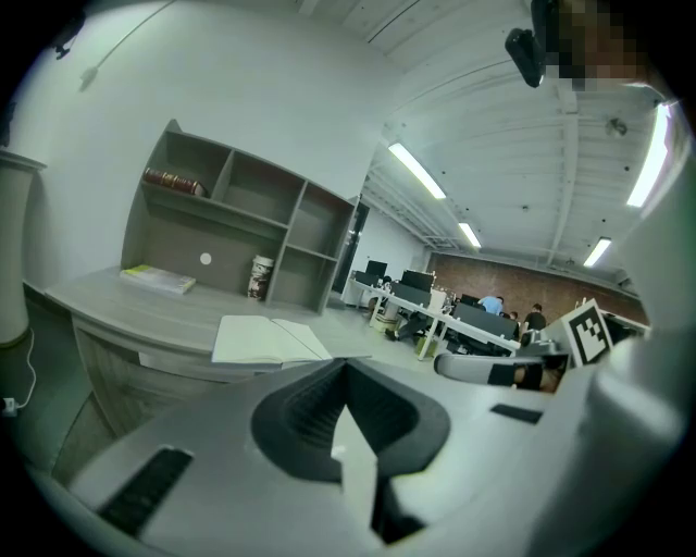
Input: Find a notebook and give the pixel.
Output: x=268, y=337
